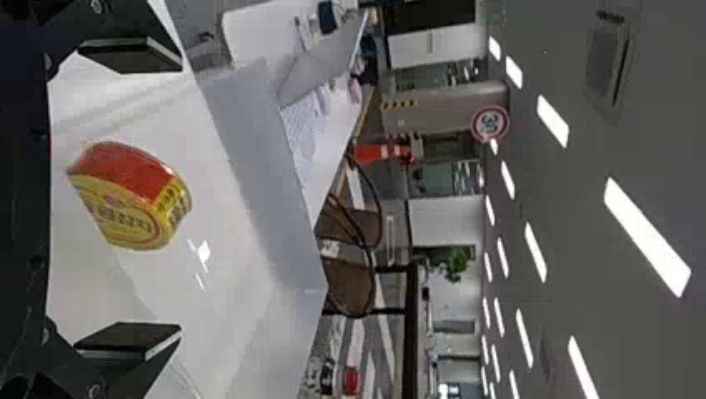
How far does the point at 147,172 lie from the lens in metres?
0.221

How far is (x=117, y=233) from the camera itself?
0.779ft

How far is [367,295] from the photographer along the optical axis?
1774 millimetres

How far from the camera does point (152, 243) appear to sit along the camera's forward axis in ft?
0.790

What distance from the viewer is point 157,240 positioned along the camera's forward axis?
0.237 m

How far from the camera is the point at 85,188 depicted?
209 mm

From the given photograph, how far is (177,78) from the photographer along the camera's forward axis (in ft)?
1.175

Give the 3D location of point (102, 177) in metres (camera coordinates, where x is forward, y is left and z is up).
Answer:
(0.205, 0.144, 0.012)

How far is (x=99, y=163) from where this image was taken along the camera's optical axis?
0.685 ft

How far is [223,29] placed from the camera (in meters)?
0.563
